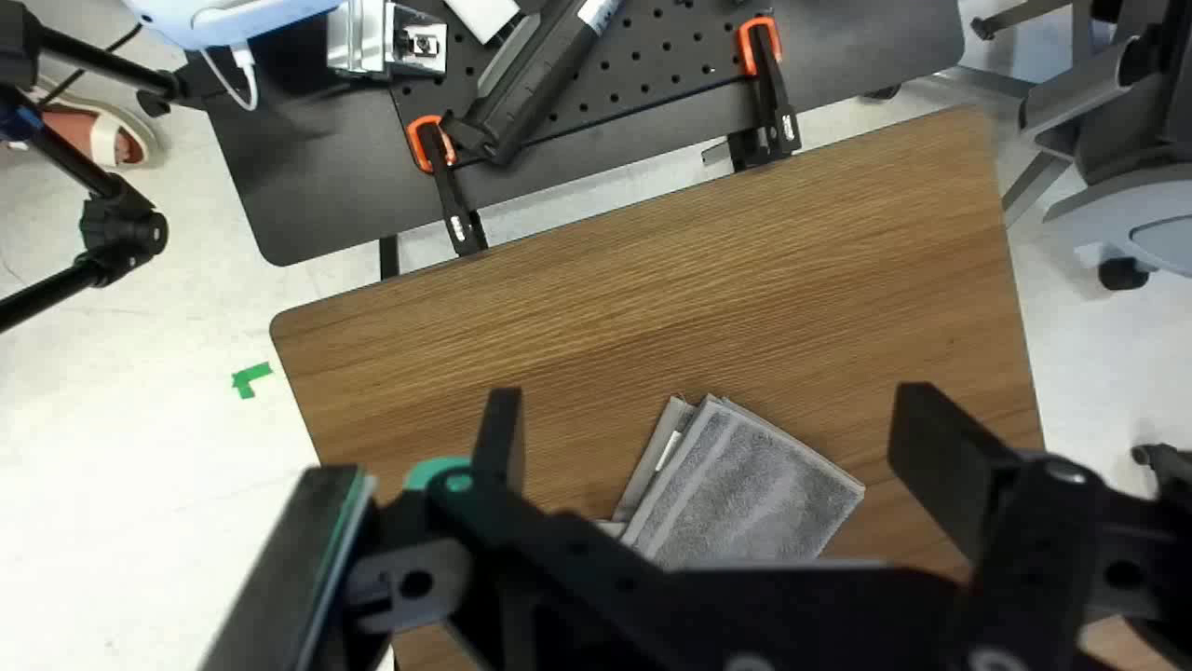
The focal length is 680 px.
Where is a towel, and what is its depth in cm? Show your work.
Pixel: (746, 480)
Edges: (643, 452), (818, 554)
Apparent span = √((818 − 643)² + (554 − 452)²) = 203 px
Physical span ≈ 19.0 cm
Distance from the camera = focal length × physical span / apparent span = 680 × 19.0 / 203 = 63.6 cm
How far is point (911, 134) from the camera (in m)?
0.583
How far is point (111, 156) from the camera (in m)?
1.118
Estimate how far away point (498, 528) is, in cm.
9.8
